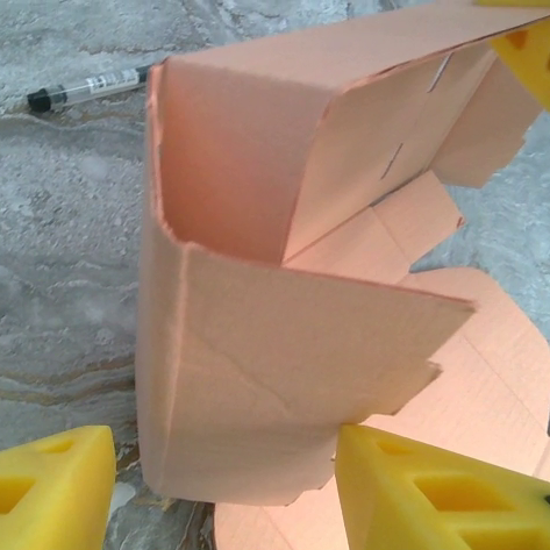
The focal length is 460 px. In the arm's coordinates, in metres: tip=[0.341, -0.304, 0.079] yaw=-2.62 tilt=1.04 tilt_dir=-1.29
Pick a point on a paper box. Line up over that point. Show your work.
Paper box: at (271, 349)
Spot straight below the gripper: (220, 453)
Error right in the picture ~ -0.005 m, after correcting for the viewing angle (in raw pixels, the point is right of the landing spot)
Error up in the picture ~ 0.010 m
Picture right, in the arm's axes = (cos(yaw), sin(yaw)) = (cos(-2.62), sin(-2.62)) = (-0.867, -0.498)
Picture up, in the arm's axes = (-sin(yaw), cos(yaw)) = (0.498, -0.867)
Move = error right * picture right + error up * picture up = -0.005 * (-0.867, -0.498) + 0.010 * (0.498, -0.867) = (0.009, -0.006) m
Goal = tip + move = (0.341, -0.304) + (0.009, -0.006) = (0.350, -0.310) m
Length of the move = sqrt(0.009**2 + (-0.006)**2) = 0.011 m
Lined up before moving (within 0.02 m)? 0.011 < 0.02, so yes
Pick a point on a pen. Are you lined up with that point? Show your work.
Pen: at (91, 85)
Spot straight below the gripper: (220, 453)
Error right in the picture ~ -0.044 m
Error up in the picture ~ 0.157 m
Picture right, in the arm's axes = (cos(yaw), sin(yaw)) = (cos(-2.62), sin(-2.62)) = (-0.867, -0.498)
Picture up, in the arm's axes = (-sin(yaw), cos(yaw)) = (0.498, -0.867)
Move = error right * picture right + error up * picture up = -0.044 * (-0.867, -0.498) + 0.157 * (0.498, -0.867) = (0.116, -0.114) m
Goal = tip + move = (0.341, -0.304) + (0.116, -0.114) = (0.457, -0.418) m
Length of the move = sqrt(0.116**2 + (-0.114)**2) = 0.163 m
Lined up (within 0.02 m)? 0.163 >= 0.02, so no
